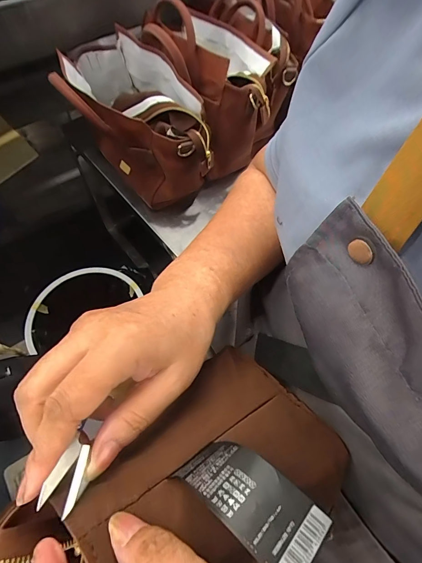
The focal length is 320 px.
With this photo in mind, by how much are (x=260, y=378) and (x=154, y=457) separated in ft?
0.366

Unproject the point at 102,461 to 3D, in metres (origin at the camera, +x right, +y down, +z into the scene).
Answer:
(-0.057, 0.094, 0.168)

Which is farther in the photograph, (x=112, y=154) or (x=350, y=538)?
(x=112, y=154)

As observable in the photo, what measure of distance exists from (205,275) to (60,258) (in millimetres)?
1052

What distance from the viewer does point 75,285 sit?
794mm

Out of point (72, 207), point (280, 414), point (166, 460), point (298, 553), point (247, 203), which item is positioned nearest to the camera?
point (298, 553)

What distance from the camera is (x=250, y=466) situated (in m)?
0.168

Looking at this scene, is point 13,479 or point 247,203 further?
point 13,479

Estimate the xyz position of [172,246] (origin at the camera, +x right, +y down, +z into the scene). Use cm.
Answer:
(-6.9, -6.3, 58.0)

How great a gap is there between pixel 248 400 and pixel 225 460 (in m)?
0.071

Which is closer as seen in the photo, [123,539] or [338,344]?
[123,539]

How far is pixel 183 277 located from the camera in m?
0.240

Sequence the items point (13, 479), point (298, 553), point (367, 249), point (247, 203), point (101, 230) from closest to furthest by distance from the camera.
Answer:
point (298, 553), point (367, 249), point (247, 203), point (13, 479), point (101, 230)

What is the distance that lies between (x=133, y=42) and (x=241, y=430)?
0.597 m

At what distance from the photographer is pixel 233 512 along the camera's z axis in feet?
0.488

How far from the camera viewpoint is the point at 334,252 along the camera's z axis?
184 millimetres

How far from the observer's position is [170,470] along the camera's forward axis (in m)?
0.183

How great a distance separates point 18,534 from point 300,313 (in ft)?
0.654

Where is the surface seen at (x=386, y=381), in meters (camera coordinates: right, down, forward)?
(0.089, 0.051, 0.164)

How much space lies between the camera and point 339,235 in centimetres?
17.9

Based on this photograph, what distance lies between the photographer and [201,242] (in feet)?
0.914

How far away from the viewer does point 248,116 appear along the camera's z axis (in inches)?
21.65

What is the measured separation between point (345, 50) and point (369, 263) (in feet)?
0.424
